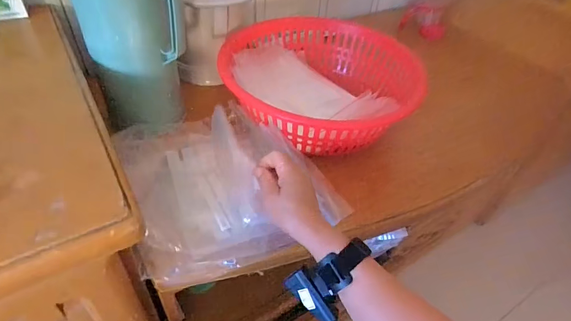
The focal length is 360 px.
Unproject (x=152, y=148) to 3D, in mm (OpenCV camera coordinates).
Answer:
(-214, -20, 575)

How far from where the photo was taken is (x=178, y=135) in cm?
60.4

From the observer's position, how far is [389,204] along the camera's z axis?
53.6cm

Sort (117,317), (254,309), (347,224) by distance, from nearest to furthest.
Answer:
(117,317), (347,224), (254,309)

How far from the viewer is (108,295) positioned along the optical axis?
0.373 metres

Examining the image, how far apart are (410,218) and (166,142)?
0.409m

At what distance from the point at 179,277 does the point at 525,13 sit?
1.144 meters

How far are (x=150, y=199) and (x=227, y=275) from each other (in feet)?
0.524

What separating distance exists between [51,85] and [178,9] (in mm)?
355

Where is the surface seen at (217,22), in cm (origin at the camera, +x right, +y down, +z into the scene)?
(-12.1, -24.6, 63.6)

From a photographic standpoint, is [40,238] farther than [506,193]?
No

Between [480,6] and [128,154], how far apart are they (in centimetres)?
118.8

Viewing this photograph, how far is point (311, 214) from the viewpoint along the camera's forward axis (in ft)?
1.347

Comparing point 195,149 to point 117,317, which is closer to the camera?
point 117,317

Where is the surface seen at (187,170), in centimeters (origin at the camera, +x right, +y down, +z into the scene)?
(-15.7, 1.5, 56.6)

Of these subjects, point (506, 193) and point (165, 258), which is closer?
point (165, 258)

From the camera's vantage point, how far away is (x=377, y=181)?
575mm

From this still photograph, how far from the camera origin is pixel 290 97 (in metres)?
0.658

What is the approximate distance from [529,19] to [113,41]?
1.079m

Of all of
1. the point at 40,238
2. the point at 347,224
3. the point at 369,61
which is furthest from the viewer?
the point at 369,61

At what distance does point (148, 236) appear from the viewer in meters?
0.434

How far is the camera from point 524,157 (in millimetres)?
1090

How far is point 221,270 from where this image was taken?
0.448m
